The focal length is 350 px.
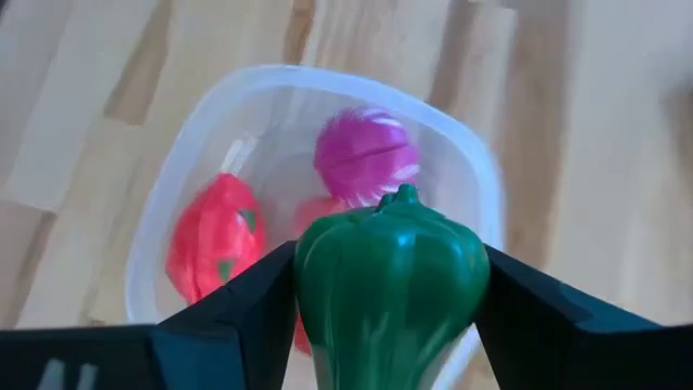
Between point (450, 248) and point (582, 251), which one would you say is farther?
point (582, 251)

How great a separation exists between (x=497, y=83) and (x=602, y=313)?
21.0 cm

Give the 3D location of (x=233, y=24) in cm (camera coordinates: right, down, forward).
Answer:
(-8.4, -12.6, 25.6)

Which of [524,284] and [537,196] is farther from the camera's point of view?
[537,196]

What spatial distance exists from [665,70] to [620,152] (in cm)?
6.6

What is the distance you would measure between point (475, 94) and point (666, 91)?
0.13 meters

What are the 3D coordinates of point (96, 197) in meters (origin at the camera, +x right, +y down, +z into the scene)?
(-0.171, 0.000, 0.236)

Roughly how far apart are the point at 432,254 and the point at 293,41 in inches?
8.74

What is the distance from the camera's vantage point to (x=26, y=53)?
0.848ft

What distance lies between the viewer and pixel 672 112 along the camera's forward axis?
230 millimetres

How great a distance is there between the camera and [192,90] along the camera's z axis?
0.25 m

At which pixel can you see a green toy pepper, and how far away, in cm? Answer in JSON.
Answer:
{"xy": [391, 284], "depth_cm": 7.4}

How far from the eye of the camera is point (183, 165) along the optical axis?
23.8 centimetres

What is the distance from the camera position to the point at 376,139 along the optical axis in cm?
18.7

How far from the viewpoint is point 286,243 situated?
0.10 m

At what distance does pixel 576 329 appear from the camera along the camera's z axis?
5.8 cm

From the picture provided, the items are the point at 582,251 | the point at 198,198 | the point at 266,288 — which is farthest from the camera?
the point at 582,251

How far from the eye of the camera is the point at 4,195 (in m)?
0.24
